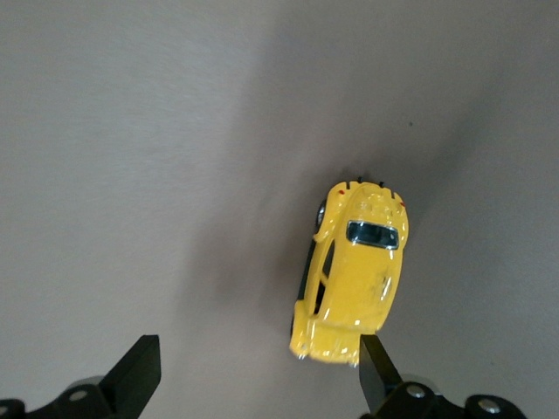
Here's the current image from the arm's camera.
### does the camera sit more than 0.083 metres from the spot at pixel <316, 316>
Yes.

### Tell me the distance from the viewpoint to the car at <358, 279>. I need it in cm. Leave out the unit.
16.5

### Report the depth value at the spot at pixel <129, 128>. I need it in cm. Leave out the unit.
17.6

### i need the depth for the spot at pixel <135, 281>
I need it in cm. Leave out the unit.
20.0

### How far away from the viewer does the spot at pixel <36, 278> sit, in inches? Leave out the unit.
7.7

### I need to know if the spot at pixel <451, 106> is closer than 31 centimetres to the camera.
Yes.

